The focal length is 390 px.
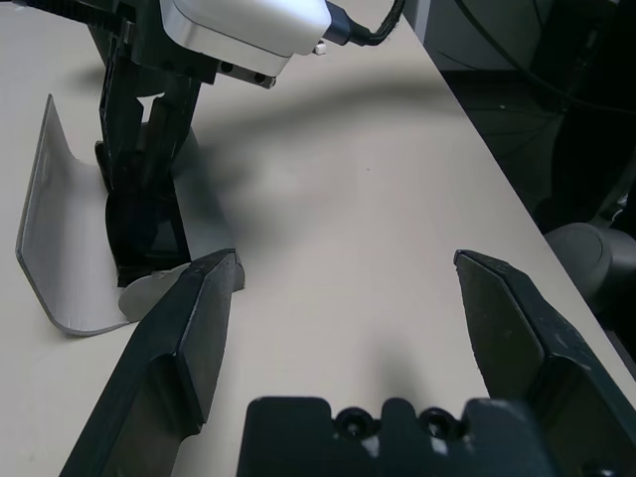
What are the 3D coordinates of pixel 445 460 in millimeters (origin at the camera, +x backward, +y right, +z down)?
(-55, 18, 32)

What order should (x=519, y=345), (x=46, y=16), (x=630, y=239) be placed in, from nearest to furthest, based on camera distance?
(x=519, y=345) < (x=630, y=239) < (x=46, y=16)

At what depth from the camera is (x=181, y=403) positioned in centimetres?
8.1

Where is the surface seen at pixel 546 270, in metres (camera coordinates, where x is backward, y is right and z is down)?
(-0.199, 0.117, 0.017)

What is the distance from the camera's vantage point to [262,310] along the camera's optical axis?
18.6 centimetres

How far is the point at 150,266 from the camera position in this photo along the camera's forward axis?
18.0 cm

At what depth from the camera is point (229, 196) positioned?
0.252 meters

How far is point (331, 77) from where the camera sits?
15.46 inches

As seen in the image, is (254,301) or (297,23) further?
(254,301)

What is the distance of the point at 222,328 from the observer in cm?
10.7

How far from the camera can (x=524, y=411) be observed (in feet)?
0.205

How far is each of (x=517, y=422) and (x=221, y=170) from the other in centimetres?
24.8

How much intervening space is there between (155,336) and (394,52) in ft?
1.464

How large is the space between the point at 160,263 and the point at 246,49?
3.94 inches

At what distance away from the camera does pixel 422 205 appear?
241 mm

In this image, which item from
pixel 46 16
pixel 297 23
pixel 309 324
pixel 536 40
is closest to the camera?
pixel 297 23

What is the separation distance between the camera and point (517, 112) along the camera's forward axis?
2024 mm

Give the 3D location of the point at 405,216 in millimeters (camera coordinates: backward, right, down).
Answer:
(-234, 52, -13)

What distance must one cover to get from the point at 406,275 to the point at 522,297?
111 mm

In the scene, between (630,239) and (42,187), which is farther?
(630,239)

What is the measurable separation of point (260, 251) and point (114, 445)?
15.6cm

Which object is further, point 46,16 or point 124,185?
point 46,16

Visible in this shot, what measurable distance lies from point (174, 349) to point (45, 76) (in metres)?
0.462
